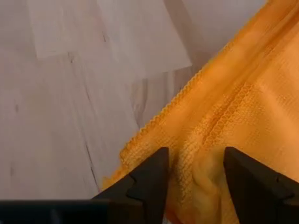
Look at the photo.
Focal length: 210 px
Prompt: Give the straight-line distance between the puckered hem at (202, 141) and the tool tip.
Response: about 0.7 cm

